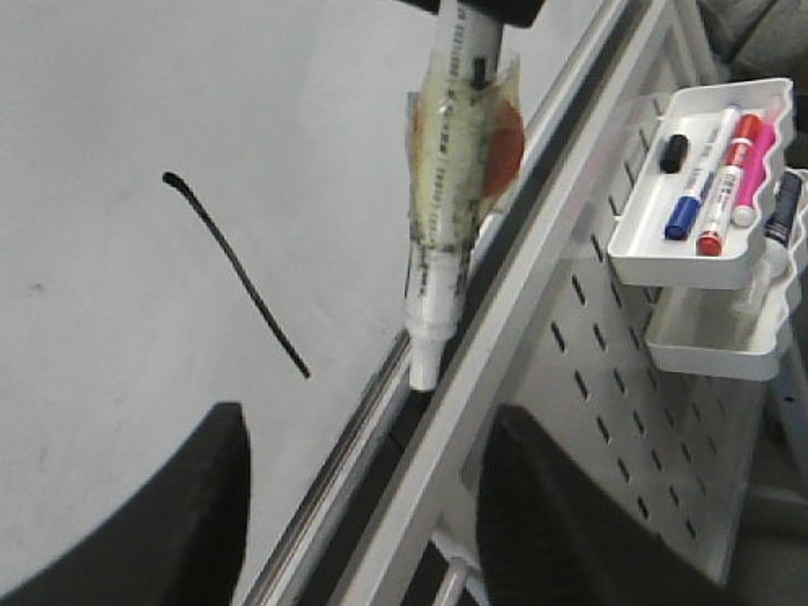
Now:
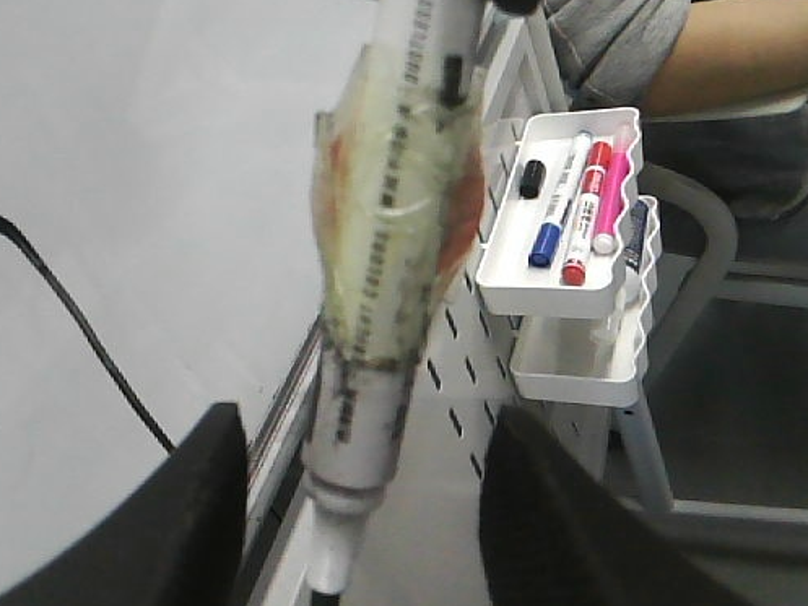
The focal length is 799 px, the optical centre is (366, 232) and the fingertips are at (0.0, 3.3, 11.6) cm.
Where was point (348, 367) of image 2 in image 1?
[425, 251]
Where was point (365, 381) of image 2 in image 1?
[435, 258]
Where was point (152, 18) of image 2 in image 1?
[305, 15]
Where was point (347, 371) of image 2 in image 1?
[424, 253]
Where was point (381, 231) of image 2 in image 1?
[440, 168]
